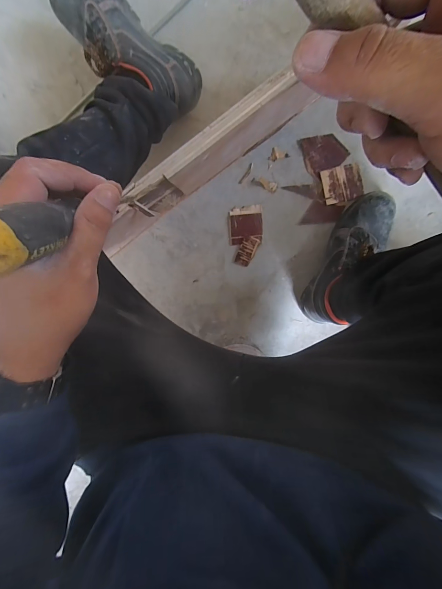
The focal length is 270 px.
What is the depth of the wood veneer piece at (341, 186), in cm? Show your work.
Endpoints: (322, 188), (362, 180)
True size ≈ 8.6 cm
Size in the image = sqrt((362 - 322)^2 + (188 - 180)^2) = 41 px
Distance = focal length * true size / size in the image = 270 * 8.6 / 41 = 56.6 cm
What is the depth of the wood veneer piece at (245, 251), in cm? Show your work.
Endpoints: (253, 236), (239, 265)
True size ≈ 7.3 cm
Size in the image = sqrt((253 - 239)^2 + (265 - 236)^2) = 32 px
Distance = focal length * true size / size in the image = 270 * 7.3 / 32 = 61.6 cm
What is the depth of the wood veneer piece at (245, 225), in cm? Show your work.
Endpoints: (238, 207), (238, 245)
True size ≈ 8.4 cm
Size in the image = 245 - 207 = 38 px
Distance = focal length * true size / size in the image = 270 * 8.4 / 38 = 59.7 cm
